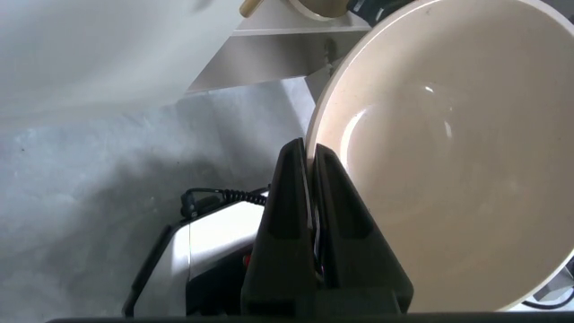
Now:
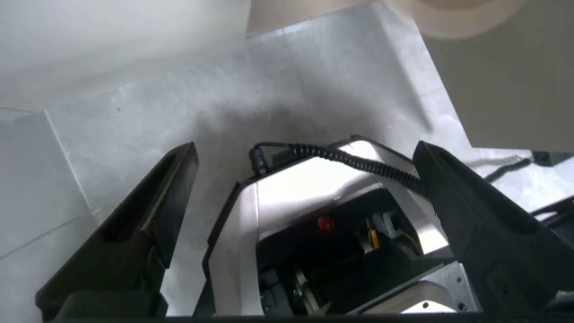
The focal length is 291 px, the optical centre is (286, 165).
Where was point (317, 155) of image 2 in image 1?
[244, 200]
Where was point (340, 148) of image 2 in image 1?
[262, 194]
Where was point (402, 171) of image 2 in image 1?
hidden
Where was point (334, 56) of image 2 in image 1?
[251, 117]
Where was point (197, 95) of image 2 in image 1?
[120, 141]
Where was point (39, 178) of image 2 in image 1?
out of view
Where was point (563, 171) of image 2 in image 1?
hidden
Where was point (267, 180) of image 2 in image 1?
[198, 222]
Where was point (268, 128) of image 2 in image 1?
[190, 177]
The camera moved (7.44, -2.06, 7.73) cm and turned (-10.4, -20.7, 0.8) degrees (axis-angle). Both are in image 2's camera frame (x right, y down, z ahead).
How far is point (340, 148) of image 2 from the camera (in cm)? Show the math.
Match in image 1: (262, 194)
Lens distortion: small
Without the rotation = (262, 194) rotated by (10.4, 20.7, -0.8) degrees = (370, 140)
Parallax in x = 370 - 340 = 30 px
Pixels from centre = 370 - 286 = 84 px
Depth = (focal length * move right - pixels from centre * move ahead) / parallax = (291 * 7.44 - 84 * 7.73) / 30 = (2165.04 - 649.32) / 30 = 1515.72 / 30 = 50.5 cm
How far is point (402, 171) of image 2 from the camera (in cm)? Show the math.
Match in image 1: hidden, so can't triangulate
Depth ~ 54.0 cm
